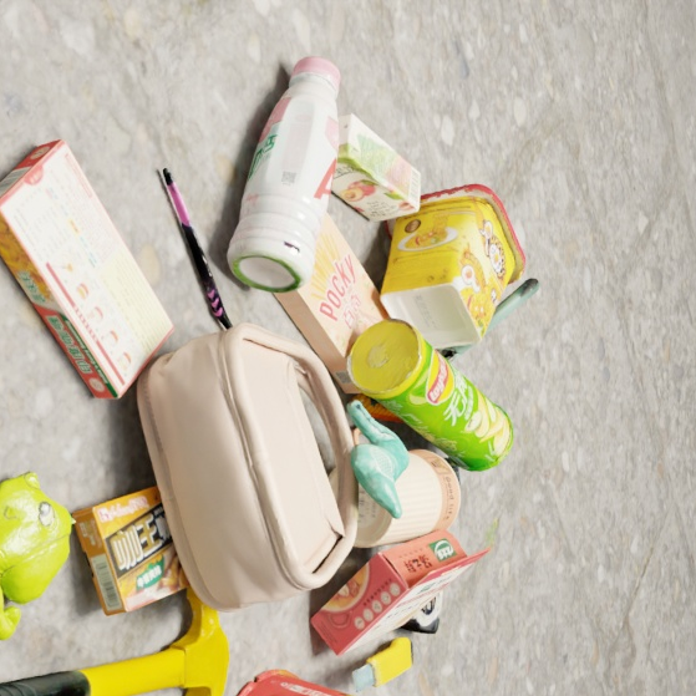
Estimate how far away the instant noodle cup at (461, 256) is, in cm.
104.7
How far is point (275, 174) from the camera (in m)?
0.88
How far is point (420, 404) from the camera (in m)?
1.01
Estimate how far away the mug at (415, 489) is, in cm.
102.5
